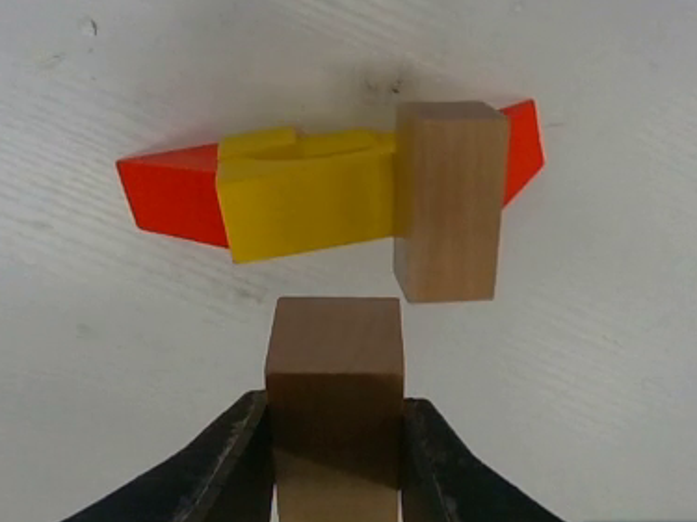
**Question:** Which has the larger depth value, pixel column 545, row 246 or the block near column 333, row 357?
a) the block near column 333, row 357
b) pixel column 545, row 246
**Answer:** b

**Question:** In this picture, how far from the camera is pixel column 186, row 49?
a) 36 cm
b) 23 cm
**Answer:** b

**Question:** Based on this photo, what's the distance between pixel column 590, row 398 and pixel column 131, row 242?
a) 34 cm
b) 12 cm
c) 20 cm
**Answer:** c

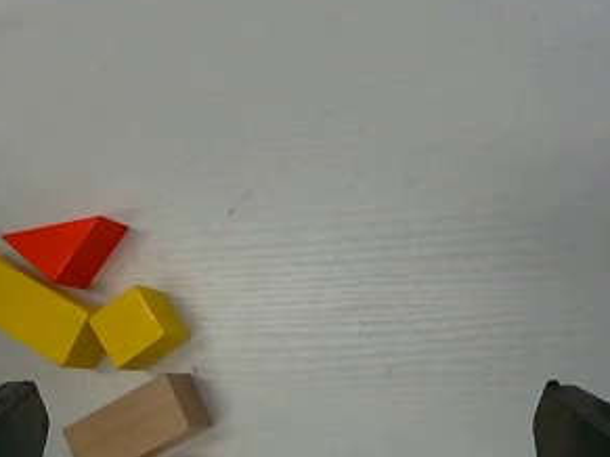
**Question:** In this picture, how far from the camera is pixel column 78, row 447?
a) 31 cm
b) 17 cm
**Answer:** a

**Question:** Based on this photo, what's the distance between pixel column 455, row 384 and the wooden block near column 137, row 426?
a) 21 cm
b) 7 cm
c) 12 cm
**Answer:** c

